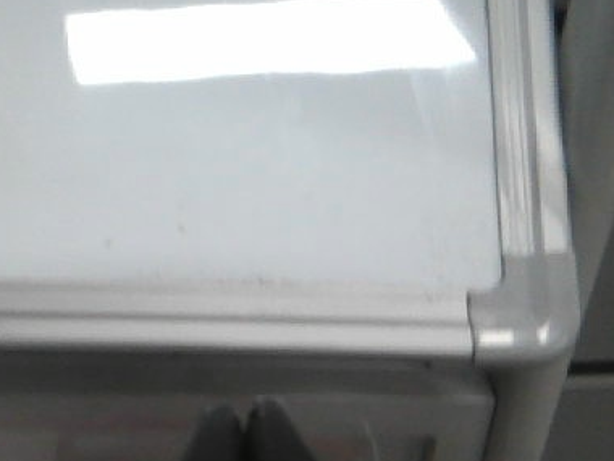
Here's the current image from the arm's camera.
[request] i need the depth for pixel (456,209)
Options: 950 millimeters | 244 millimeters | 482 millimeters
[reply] 244 millimeters
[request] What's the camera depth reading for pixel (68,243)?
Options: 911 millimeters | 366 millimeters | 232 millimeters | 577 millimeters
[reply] 232 millimeters
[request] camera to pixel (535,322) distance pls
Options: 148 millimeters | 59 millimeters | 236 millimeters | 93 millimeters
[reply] 236 millimeters
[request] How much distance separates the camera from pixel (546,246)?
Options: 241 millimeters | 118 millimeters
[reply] 241 millimeters
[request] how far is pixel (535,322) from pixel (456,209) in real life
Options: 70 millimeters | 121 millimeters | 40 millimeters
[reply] 40 millimeters
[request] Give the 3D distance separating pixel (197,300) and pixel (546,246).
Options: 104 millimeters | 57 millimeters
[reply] 104 millimeters
